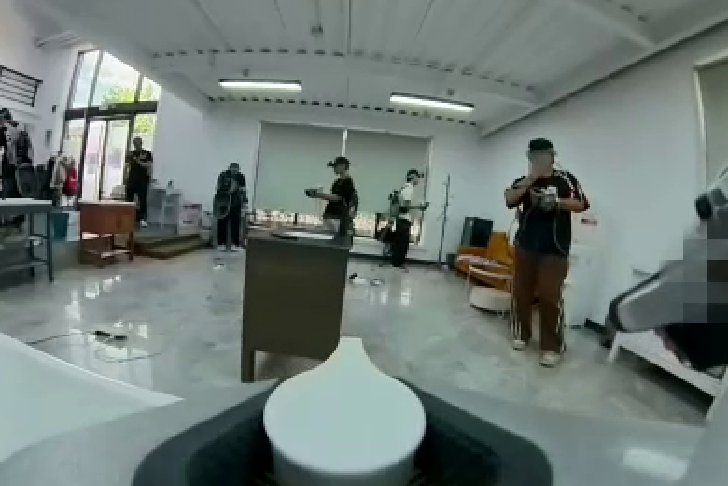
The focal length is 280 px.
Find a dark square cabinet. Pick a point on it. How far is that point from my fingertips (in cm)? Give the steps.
Where the fingertips would meet: at (360, 371), depth: about 11.0 cm
Dark square cabinet: at (295, 301), depth: about 126.6 cm
Ahead = object depth - fingertip depth = 126.6 - 11.0 = 115.6 cm
Right of the fingertips: about -21.5 cm
Down from the fingertips: about 22.3 cm
Straight-line distance = sqrt(ahead^2 + right^2 + down^2) = sqrt(115.6^2 + (-21.5)^2 + 22.3^2) = 119.7 cm
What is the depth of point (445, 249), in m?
5.154
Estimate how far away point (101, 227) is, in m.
2.730
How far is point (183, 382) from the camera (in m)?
1.227
